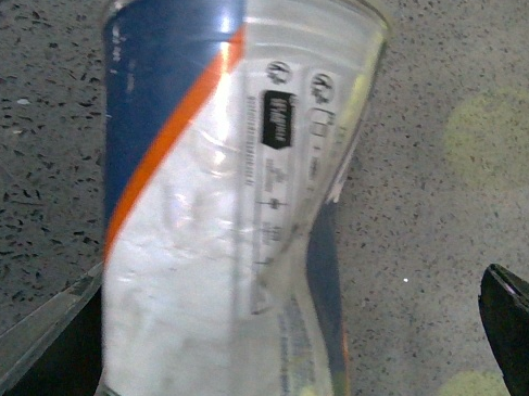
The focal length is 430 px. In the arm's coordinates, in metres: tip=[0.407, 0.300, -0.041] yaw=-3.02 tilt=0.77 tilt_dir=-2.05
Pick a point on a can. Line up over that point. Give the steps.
Can: at (225, 195)
Spot straight below the gripper: (200, 253)
Offset right in the image: about -0.027 m, after correcting for the viewing angle (in raw pixels, the point is right of the landing spot)
Offset up in the image: about 0.016 m
Image right, in the arm's axes = (cos(yaw), sin(yaw)) = (cos(-3.02), sin(-3.02)) = (-0.993, -0.121)
Image up, in the arm's axes = (-sin(yaw), cos(yaw)) = (0.121, -0.993)
Move = offset right * image right + offset up * image up = -0.027 * (-0.993, -0.121) + 0.016 * (0.121, -0.993) = (0.029, -0.013) m
Goal = tip + move = (0.407, 0.300) + (0.029, -0.013) = (0.436, 0.287) m
Length of the move = sqrt(0.029^2 + (-0.013)^2) = 0.032 m
Lined up before moving (within 0.02 m)? 0.032 >= 0.02, so no
